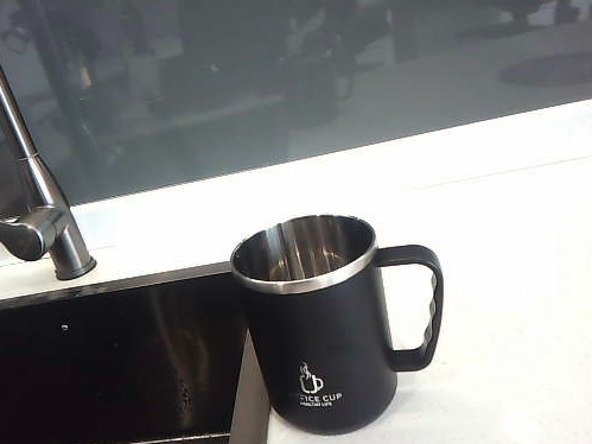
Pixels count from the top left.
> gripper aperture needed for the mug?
Around 109 mm
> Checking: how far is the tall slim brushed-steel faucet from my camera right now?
Around 561 mm
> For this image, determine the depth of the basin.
Around 622 mm
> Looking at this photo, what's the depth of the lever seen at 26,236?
Around 537 mm
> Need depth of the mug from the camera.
Around 285 mm
